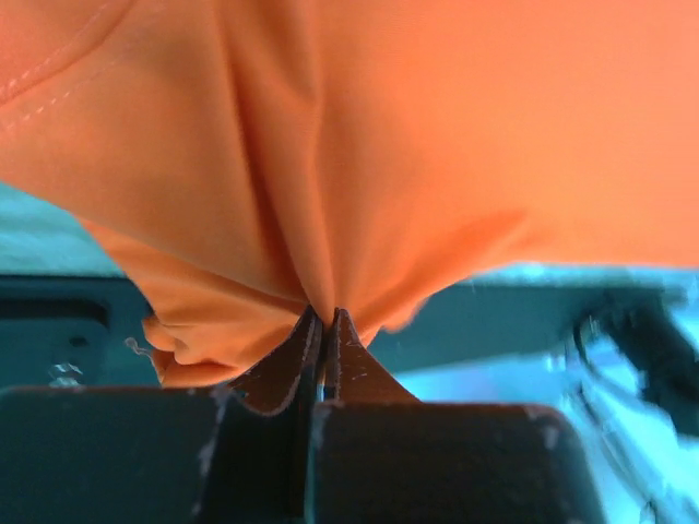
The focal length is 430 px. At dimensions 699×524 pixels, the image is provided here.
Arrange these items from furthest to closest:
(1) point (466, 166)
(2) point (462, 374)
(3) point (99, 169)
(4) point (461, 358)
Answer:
(2) point (462, 374), (4) point (461, 358), (1) point (466, 166), (3) point (99, 169)

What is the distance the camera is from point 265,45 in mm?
113

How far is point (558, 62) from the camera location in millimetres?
159

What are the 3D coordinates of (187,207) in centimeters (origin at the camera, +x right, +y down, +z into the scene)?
(-5.0, -1.8, 13.3)

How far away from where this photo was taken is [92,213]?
0.124 meters

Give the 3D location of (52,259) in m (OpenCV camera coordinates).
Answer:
(-0.104, -0.002, 0.149)

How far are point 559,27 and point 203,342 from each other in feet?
0.578

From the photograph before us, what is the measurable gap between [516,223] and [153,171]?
15.4 centimetres

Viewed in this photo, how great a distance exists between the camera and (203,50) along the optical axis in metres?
0.107

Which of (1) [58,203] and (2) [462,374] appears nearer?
(1) [58,203]

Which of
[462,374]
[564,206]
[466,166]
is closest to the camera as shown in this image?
[466,166]

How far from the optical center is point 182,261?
0.144 meters

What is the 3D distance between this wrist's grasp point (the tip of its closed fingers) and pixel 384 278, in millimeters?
35

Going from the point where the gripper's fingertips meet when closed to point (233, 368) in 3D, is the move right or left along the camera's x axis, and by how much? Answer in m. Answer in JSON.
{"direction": "left", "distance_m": 0.044}

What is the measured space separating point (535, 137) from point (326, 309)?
11.7 centimetres

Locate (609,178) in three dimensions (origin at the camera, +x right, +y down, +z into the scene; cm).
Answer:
(13.3, -4.4, 21.5)

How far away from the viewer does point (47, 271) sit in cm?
15.2

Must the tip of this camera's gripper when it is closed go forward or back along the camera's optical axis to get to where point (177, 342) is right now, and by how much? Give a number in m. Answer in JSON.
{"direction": "forward", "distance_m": 0.027}

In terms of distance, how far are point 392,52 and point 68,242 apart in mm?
125

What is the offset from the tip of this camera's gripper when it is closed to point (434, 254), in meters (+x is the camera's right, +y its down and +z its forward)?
(0.043, -0.022, 0.033)

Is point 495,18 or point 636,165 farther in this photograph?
point 636,165

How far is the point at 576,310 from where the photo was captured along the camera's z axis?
40.6 cm

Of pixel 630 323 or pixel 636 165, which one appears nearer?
pixel 636 165

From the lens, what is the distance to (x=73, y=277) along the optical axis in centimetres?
15.8

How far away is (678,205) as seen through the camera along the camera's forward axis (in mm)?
247

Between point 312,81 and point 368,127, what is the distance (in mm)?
25

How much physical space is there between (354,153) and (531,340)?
35.4cm
